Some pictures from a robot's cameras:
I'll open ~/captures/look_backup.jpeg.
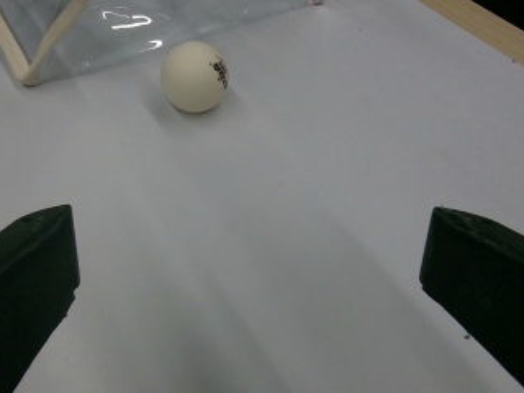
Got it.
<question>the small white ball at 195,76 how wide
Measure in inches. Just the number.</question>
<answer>1.5</answer>
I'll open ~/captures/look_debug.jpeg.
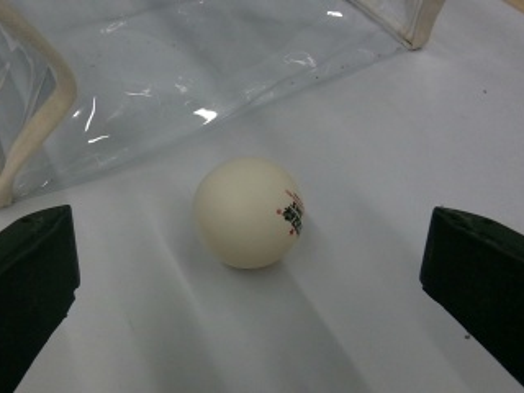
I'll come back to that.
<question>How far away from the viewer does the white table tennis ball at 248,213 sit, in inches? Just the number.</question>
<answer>4.4</answer>
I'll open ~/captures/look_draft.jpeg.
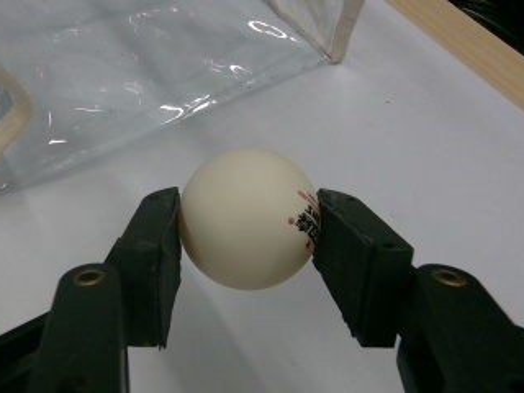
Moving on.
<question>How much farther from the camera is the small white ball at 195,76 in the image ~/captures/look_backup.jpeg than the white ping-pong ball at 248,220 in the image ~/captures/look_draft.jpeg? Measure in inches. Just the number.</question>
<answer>4.6</answer>
